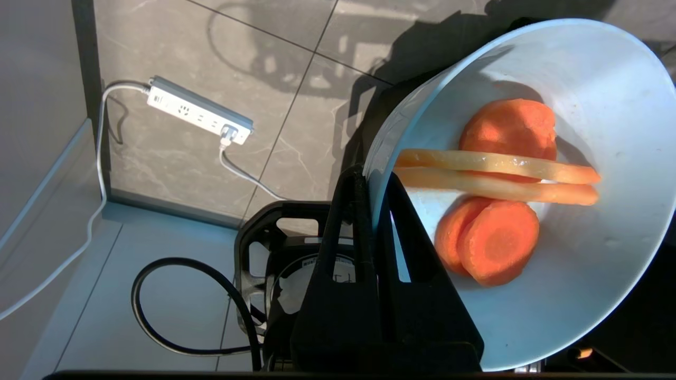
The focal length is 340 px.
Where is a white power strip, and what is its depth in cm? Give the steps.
Pixel: (172, 99)
Endpoints: (192, 124), (204, 98)
Size in pixels = √((204 - 192)² + (124 - 98)²) = 29 px
Real size ≈ 6.7 cm
Depth = focal length × real size / size in pixels = 340 × 6.7 / 29 = 78.6 cm
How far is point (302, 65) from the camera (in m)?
0.686
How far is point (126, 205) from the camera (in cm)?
105.4
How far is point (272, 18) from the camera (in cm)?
61.1
